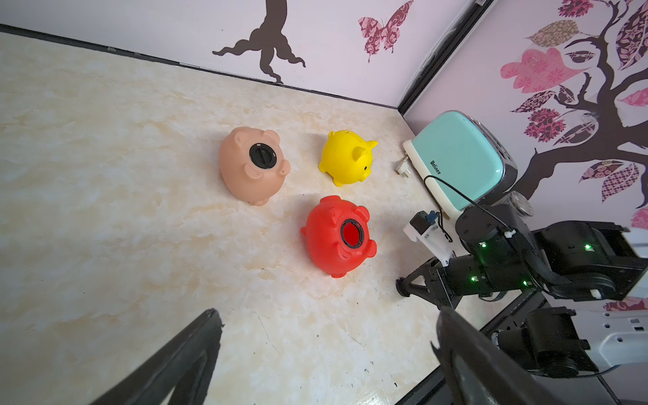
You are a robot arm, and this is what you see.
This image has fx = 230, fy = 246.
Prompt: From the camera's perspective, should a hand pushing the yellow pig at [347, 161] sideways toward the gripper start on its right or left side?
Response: right

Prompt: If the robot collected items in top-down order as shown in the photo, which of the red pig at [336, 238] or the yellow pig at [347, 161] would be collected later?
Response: the red pig

